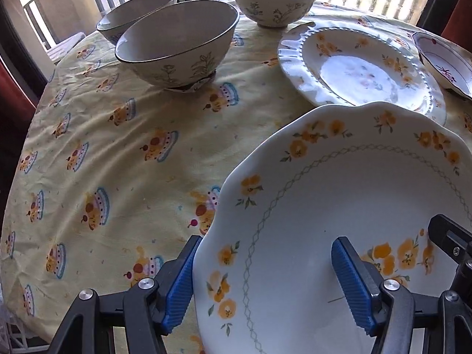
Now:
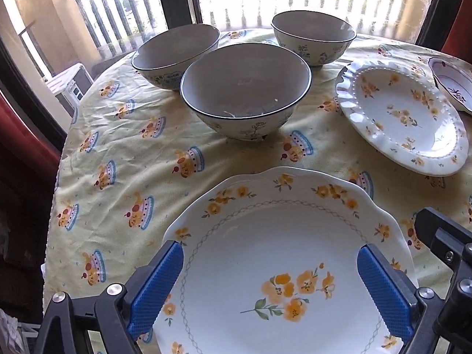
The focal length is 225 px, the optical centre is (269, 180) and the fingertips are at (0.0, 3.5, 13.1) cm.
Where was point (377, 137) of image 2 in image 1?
[312, 88]
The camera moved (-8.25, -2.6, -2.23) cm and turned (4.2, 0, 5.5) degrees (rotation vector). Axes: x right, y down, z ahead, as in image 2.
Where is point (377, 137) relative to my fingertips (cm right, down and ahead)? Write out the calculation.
Match in image 1: (312, 88)
Lens distortion: too large to triangulate
Depth by eye ≈ 21.1 cm
Right of the camera ≈ 11.3 cm
Down from the camera ≈ -4.4 cm
From the fingertips = (right, down, depth) - fingertips = (11.3, -4.4, 21.1) - (0.0, 3.5, 13.1) = (11.3, -7.9, 8.0) cm
Between the fingers? no
